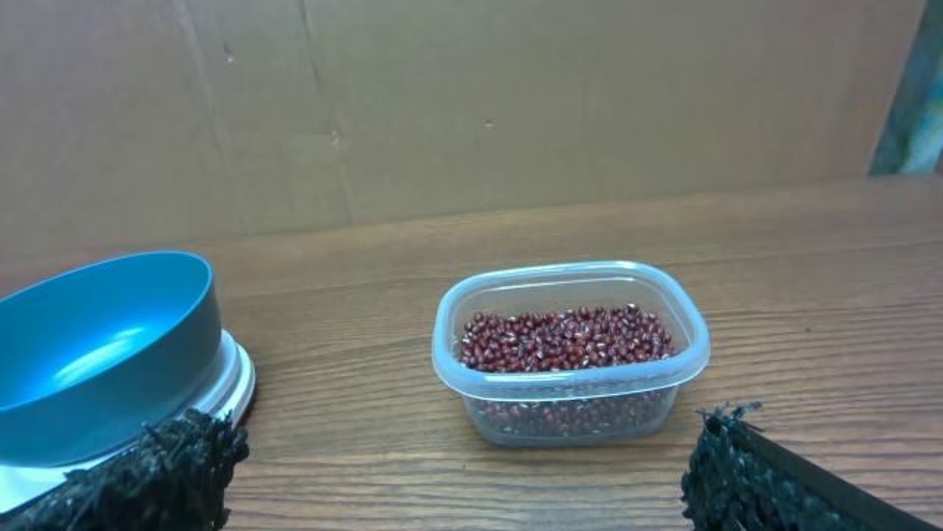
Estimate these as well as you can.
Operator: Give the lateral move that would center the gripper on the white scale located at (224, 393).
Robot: Probably 17.0 cm left.
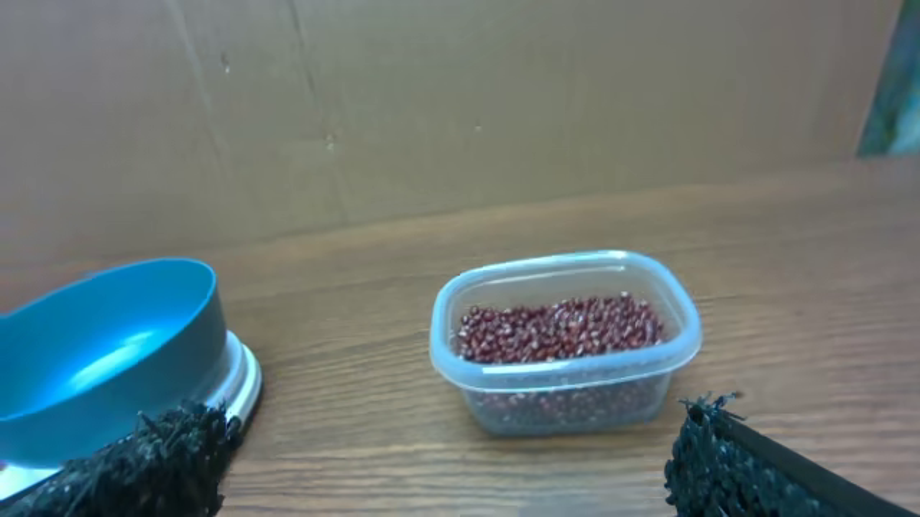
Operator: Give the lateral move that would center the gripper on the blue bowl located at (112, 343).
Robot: Probably 27.7 cm left.
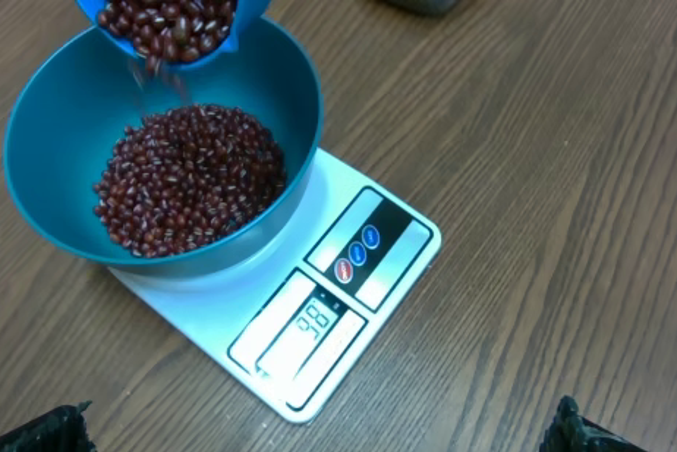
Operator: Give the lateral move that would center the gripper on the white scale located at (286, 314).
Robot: Probably 2.1 cm left.
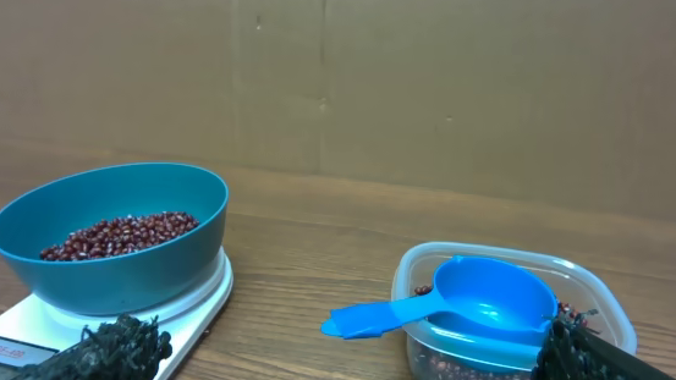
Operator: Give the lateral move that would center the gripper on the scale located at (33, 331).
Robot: Probably 24.1 cm left.
